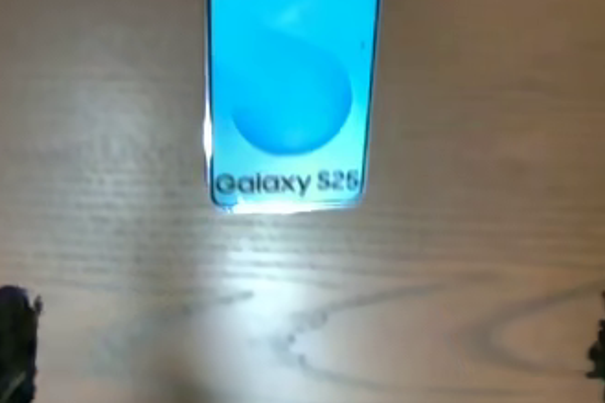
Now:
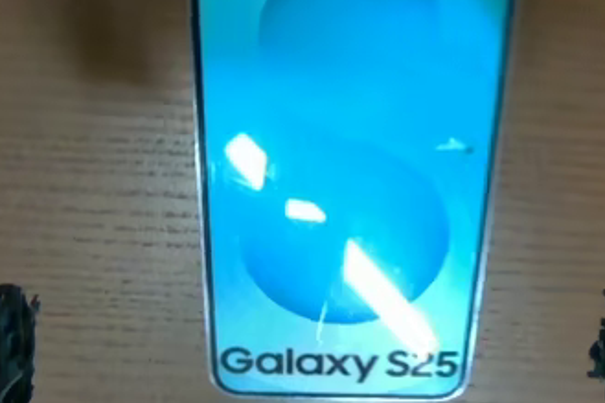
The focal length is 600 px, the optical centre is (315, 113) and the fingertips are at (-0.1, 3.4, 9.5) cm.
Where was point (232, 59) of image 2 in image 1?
out of view
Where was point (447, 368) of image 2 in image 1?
[353, 183]
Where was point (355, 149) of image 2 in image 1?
[297, 46]
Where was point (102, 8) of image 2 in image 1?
out of view
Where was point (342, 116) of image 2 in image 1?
[289, 26]
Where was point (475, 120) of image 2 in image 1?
[364, 27]
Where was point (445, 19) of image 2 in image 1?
out of view
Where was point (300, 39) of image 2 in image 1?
out of view
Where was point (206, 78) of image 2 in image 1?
[213, 4]
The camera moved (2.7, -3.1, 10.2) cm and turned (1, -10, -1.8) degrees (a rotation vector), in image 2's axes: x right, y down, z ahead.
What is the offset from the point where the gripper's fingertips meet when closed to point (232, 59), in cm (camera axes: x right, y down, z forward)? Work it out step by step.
Same point in image 1: out of view, so can't triangulate
Estimated depth: about 12.9 cm
Right of the camera = (x - centre x) * depth / focal length = (232 - 315) * 12.9 / 600 = -1.8 cm
Down from the camera = (y - centre y) * depth / focal length = (59 - 113) * 12.9 / 600 = -1.2 cm
Offset = (right, down, depth) - fingertips = (-1.8, -1.2, 12.9) - (-0.1, 3.4, 9.5) = (-1.7, -4.6, 3.4) cm
Would the fingertips close on that exact spot? no
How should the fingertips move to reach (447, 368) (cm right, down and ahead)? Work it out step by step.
Same point in image 1: (353, 183)
Lens distortion: small
With the camera's turn undone = (353, 183) rotated by (-1, 10, 1.8) degrees = (458, 199)
Shift in y = 199 - 368 = -169 px
Pixels from centre = 199 - 113 = 86 px
Depth = (focal length * move down - pixels from centre * move ahead) / shift = (600 * (-3.1) - 86 * 10.2) / (-169) = (-1860 - 877.2) / (-169) = -2737.2 / (-169) = 16.2 cm
Right of the camera = (x - centre x) * depth / focal length = (447 - 315) * 16.2 / 600 = 3.6 cm
Down from the camera = (y - centre y) * depth / focal length = (368 - 113) * 16.2 / 600 = 6.9 cm
Offset = (right, down, depth) - fingertips = (3.6, 6.9, 16.2) - (-0.1, 3.4, 9.5) = (3.7, 3.5, 6.7) cm
Would the fingertips close on that exact spot? no
